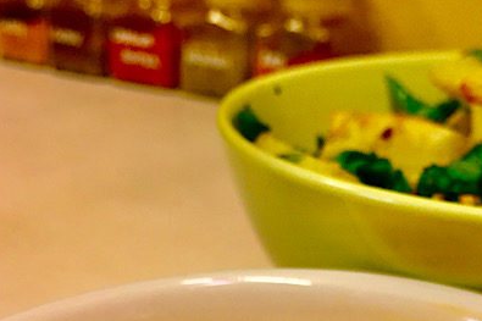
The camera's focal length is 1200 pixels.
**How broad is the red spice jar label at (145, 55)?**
approx. 4.1 centimetres

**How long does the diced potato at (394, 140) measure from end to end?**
approx. 5.0 centimetres

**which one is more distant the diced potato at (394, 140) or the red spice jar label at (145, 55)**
the red spice jar label

